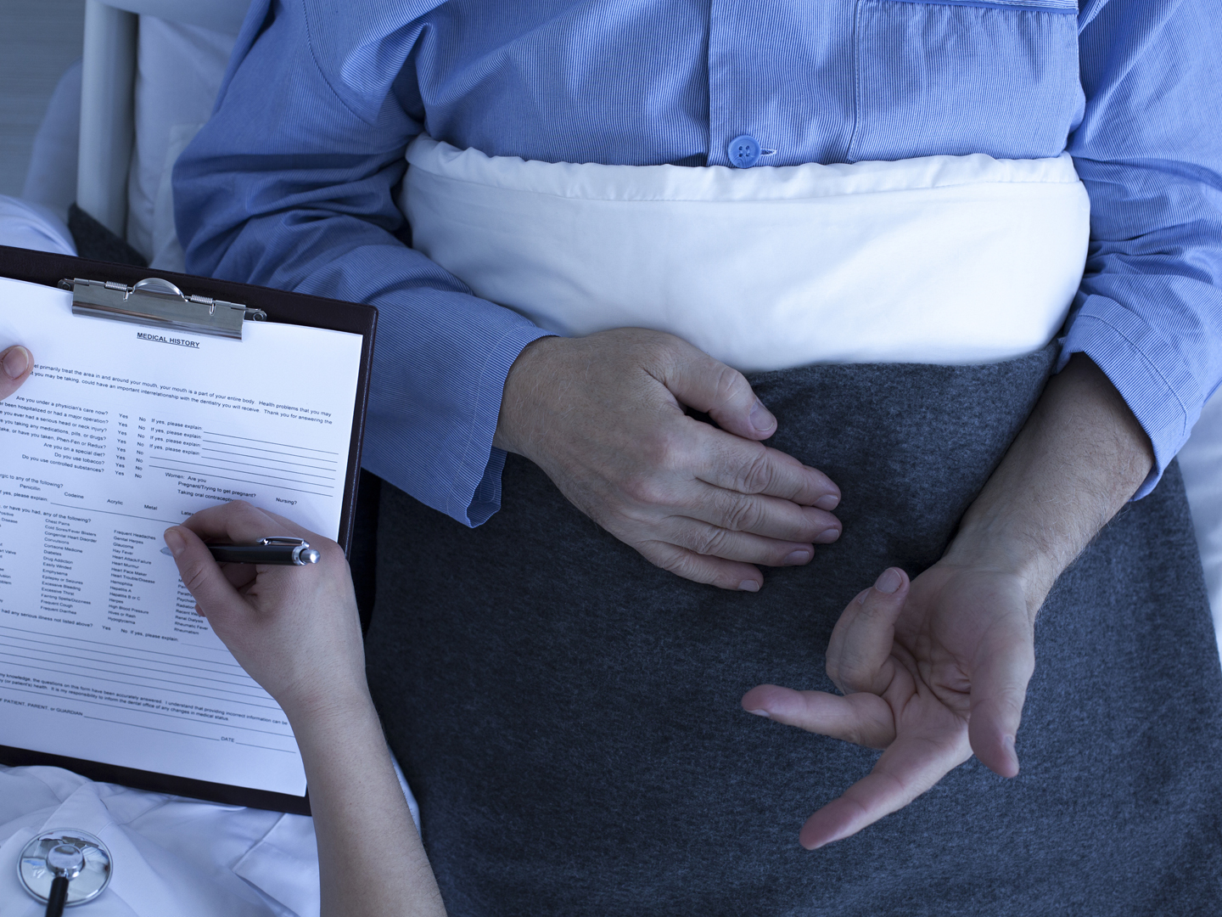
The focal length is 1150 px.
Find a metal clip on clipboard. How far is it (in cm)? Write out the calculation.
Pixel: (160, 307)
Edges: (60, 285), (266, 319)
Size in the image = sqrt((266 - 60)^2 + (319 - 285)^2) = 209 px
True size ≈ 12.4 cm
Distance from the camera = focal length * true size / size in the image = 1150 * 12.4 / 209 = 68.2 cm
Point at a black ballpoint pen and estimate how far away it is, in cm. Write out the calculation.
Pixel: (264, 552)
Edges: (161, 552), (316, 552)
Size in the image = 316 - 161 = 155 px
True size ≈ 8.7 cm
Distance from the camera = focal length * true size / size in the image = 1150 * 8.7 / 155 = 64.5 cm
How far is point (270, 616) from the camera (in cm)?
66.3
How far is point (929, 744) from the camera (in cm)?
63.6
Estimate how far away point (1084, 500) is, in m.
0.78
